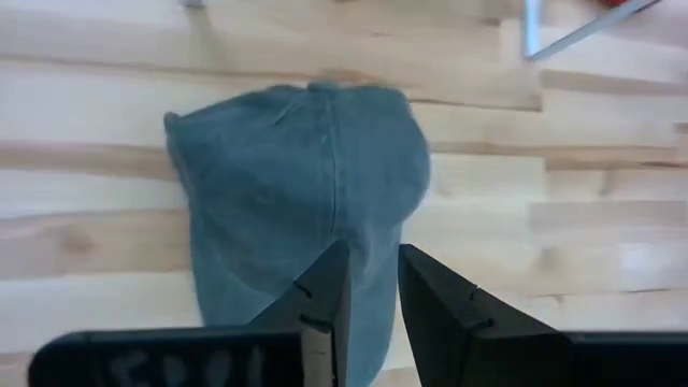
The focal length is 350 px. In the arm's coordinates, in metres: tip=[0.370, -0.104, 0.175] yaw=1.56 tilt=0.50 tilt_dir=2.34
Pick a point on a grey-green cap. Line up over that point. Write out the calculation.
Grey-green cap: at (302, 204)
Going straight down, the gripper lands at: (314, 233)
Offset right in the image ≈ -0.008 m
Offset up in the image ≈ 0.015 m
Image right, in the arm's axes = (cos(yaw), sin(yaw)) = (cos(1.56), sin(1.56)) = (0.011, 1.000)
Image up, in the arm's axes = (-sin(yaw), cos(yaw)) = (-1.000, 0.011)
Move = offset right × image right + offset up × image up = -0.008 × (0.011, 1.000) + 0.015 × (-1.000, 0.011) = (-0.015, -0.008) m
Target = tip + move = (0.370, -0.104) + (-0.015, -0.008) = (0.355, -0.112) m
Length of the move = √((-0.015)² + (-0.008)²) = 0.017 m
Lined up already (within 0.02 m)? 0.017 < 0.02, so yes
